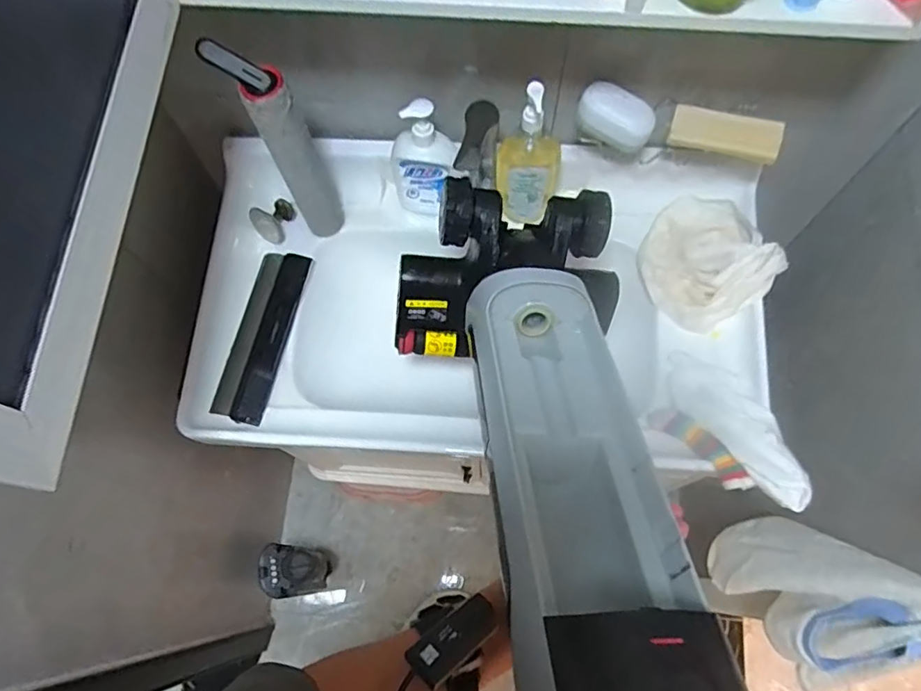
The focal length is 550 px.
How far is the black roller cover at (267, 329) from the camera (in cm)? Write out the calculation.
Opposite edges: (290, 254), (234, 422)
Real span across the view ≈ 26.6 cm
Apparent span = √((290 − 234)² + (422 − 254)²) = 177 px
Distance = focal length × real span / apparent span = 550 × 26.6 / 177 = 82.7 cm
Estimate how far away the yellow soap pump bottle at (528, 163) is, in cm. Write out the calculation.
Opposite edges: (533, 80), (522, 228)
Real span across the view ≈ 20.5 cm
Apparent span = √((533 − 522)² + (228 − 80)²) = 148 px
Distance = focal length × real span / apparent span = 550 × 20.5 / 148 = 76.2 cm
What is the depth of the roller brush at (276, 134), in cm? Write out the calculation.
Opposite edges: (202, 37), (332, 235)
Real span across the view ≈ 32.1 cm
Apparent span = √((332 − 202)² + (235 − 37)²) = 237 px
Distance = focal length × real span / apparent span = 550 × 32.1 / 237 = 74.5 cm
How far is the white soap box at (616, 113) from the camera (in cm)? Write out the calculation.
Opposite edges: (579, 100), (651, 133)
Real span across the view ≈ 10.3 cm
Apparent span = √((651 − 579)² + (133 − 100)²) = 79 px
Distance = focal length × real span / apparent span = 550 × 10.3 / 79 = 71.7 cm
